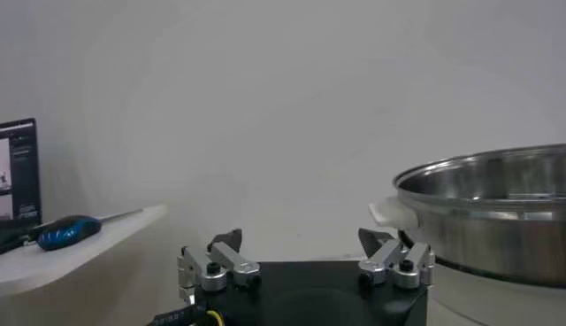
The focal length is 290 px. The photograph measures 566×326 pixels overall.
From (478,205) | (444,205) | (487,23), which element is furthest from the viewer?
(487,23)

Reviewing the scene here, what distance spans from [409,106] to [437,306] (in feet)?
1.455

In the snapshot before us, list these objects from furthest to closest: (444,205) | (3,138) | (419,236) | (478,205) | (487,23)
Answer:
(3,138) > (487,23) > (419,236) > (444,205) > (478,205)

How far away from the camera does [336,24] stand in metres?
0.644

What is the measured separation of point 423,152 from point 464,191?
0.719 feet

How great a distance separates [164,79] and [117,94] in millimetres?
129

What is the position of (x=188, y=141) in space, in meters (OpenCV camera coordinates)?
(-0.235, -0.059, 0.703)

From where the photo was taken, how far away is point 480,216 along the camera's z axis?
0.853ft

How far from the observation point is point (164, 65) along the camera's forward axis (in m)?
0.690

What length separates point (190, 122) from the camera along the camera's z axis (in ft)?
2.288

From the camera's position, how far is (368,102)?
0.653 metres

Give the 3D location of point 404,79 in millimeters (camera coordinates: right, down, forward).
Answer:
(263, -191, 641)

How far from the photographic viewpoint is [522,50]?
611mm

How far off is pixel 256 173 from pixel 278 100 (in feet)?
0.581

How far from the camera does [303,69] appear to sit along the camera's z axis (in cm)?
66.0

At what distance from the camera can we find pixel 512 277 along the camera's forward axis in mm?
251

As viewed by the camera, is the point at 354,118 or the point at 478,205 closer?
the point at 478,205

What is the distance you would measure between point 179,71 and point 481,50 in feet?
2.230

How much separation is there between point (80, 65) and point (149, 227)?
43.4 cm

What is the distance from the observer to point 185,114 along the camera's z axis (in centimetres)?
69.7

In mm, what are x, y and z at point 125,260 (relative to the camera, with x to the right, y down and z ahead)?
(-420, 248, 752)

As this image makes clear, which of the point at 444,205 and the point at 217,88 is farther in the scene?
the point at 217,88

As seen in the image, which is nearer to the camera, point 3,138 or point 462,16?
point 462,16
